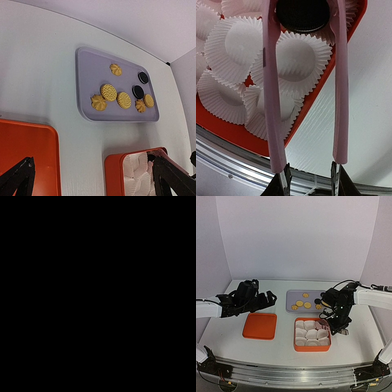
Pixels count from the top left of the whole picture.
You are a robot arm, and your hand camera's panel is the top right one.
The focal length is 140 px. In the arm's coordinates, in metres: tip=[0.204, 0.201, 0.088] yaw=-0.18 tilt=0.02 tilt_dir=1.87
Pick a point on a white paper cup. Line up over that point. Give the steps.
White paper cup: at (295, 61)
Where the gripper would land: (310, 107)
Error right in the picture ~ -0.013 m
Error up in the picture ~ 0.063 m
Picture right, in the arm's axes = (cos(yaw), sin(yaw)) = (cos(-0.18), sin(-0.18)) = (0.984, -0.179)
Picture up, in the arm's axes = (-sin(yaw), cos(yaw)) = (0.179, 0.984)
Move = error right * picture right + error up * picture up = -0.013 * (0.984, -0.179) + 0.063 * (0.179, 0.984) = (-0.002, 0.064) m
Target = tip + move = (0.204, 0.201) + (-0.002, 0.064) = (0.202, 0.265) m
Length of the move = sqrt((-0.002)**2 + 0.064**2) = 0.064 m
Already lined up (within 0.02 m)? 0.064 >= 0.02, so no
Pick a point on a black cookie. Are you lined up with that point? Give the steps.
Black cookie: at (302, 16)
Where the gripper would land: (310, 107)
Error right in the picture ~ -0.004 m
Error up in the picture ~ 0.102 m
Picture right, in the arm's axes = (cos(yaw), sin(yaw)) = (cos(-0.18), sin(-0.18)) = (0.984, -0.179)
Picture up, in the arm's axes = (-sin(yaw), cos(yaw)) = (0.179, 0.984)
Move = error right * picture right + error up * picture up = -0.004 * (0.984, -0.179) + 0.102 * (0.179, 0.984) = (0.014, 0.101) m
Target = tip + move = (0.204, 0.201) + (0.014, 0.101) = (0.218, 0.302) m
Length of the move = sqrt(0.014**2 + 0.101**2) = 0.102 m
Lined up (within 0.02 m)? 0.102 >= 0.02, so no
